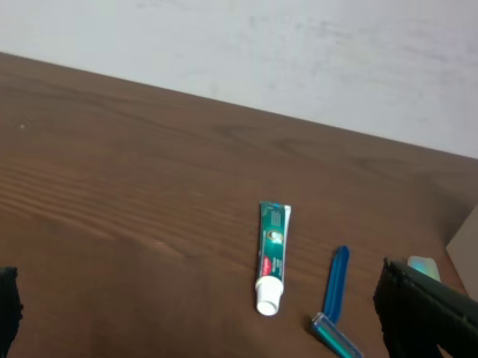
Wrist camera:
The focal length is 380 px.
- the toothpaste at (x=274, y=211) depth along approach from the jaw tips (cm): 24
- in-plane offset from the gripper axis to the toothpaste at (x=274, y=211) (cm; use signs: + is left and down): [-8, 15]
